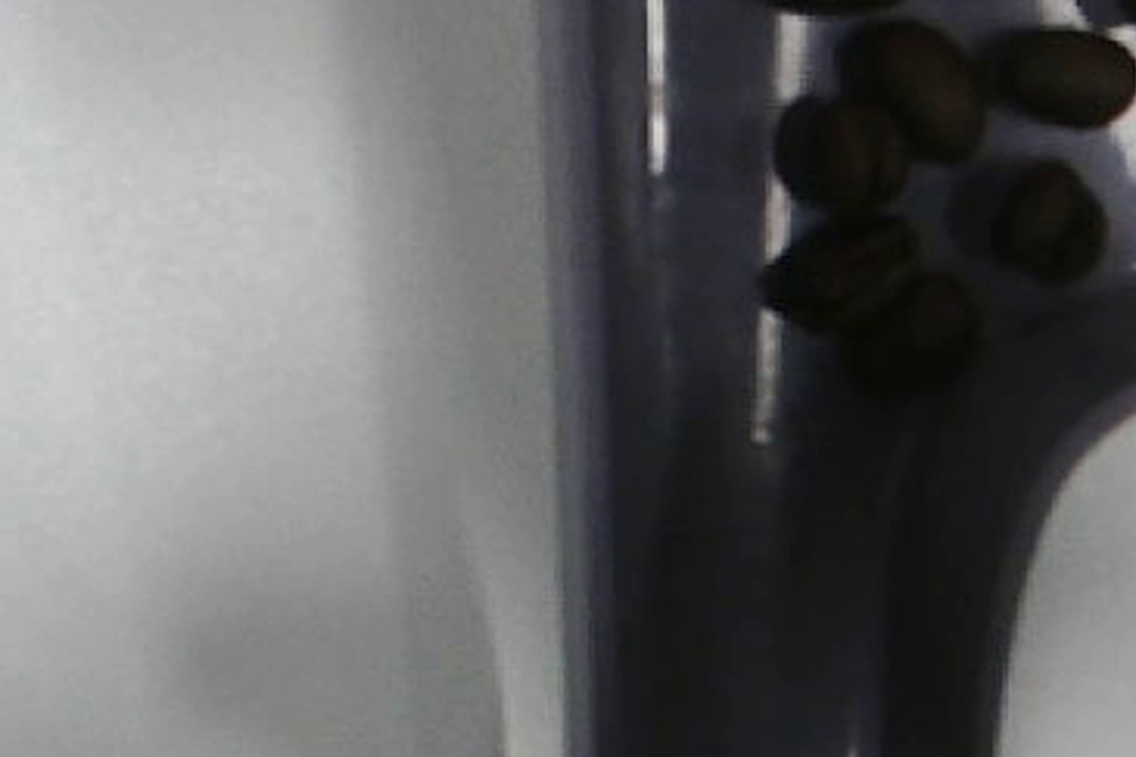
Operator: Suppose a tracker confused the two and placed the beans at the handle's location. In the image, is its error toward the right or left?
Robot: left
Operator: If this image were a map with north pointing down, which of the beans or the handle would lie further north?
Robot: the handle
Operator: If a tool must reach the handle from the side facing the beans, is that right or left, from the camera's view?
Robot: right
